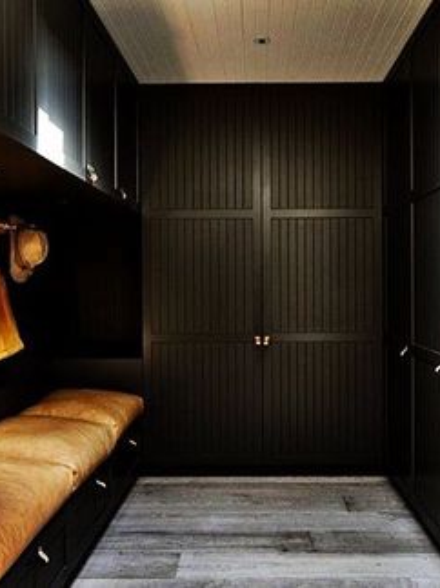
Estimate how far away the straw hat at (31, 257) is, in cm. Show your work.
Opposite edges: (23, 226), (22, 283)
True span: about 29.2 cm
Apparent span = sqrt((23 - 22)^2 + (283 - 226)^2) = 57 px
Focal length: about 710 px
Distance = focal length * true span / apparent span = 710 * 29.2 / 57 = 363.7 cm
